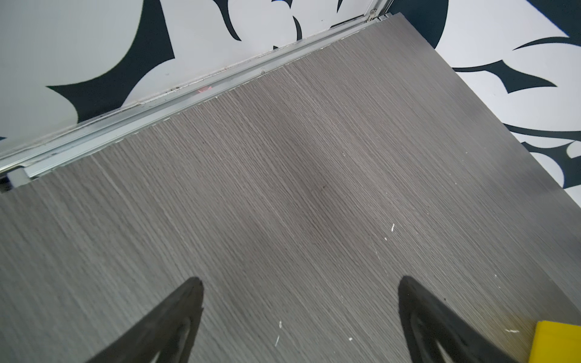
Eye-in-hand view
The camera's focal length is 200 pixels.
| the spot at (330, 23) camera range | 40 cm |
| additional distance the spot at (481, 268) beyond the spot at (424, 302) | 19 cm |
| direct distance the spot at (194, 214)–the spot at (481, 268) | 35 cm |
| more distant: the spot at (439, 343) or the spot at (194, 214) | The spot at (194, 214) |
| point-to-point distance the spot at (270, 122)–the spot at (424, 302) | 22 cm |
| depth at the spot at (220, 202) | 20 cm |
| the spot at (270, 122) distance to camera | 25 cm |
| 3D distance between the spot at (220, 202) and the spot at (439, 343) | 18 cm |
